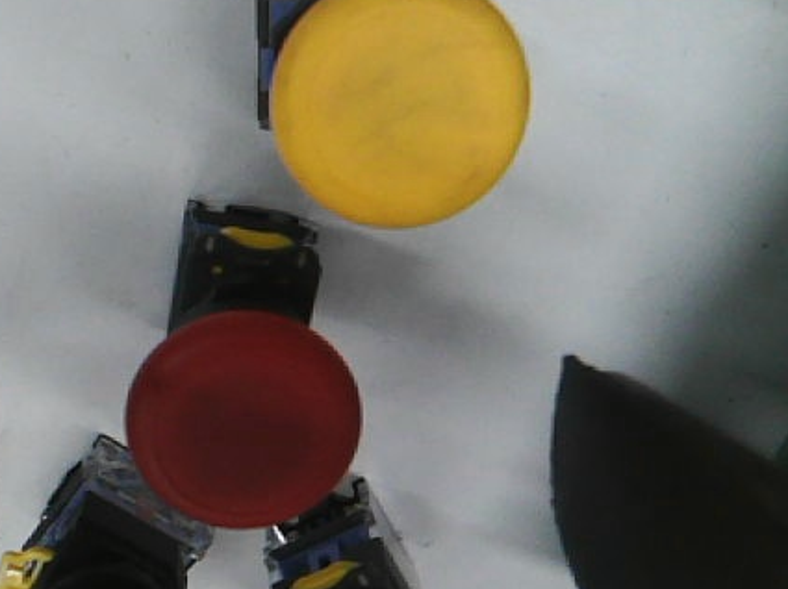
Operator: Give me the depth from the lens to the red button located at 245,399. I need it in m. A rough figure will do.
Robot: 0.14
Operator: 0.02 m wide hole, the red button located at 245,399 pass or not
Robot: No.
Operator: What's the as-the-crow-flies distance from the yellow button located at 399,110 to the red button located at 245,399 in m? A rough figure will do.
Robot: 0.05
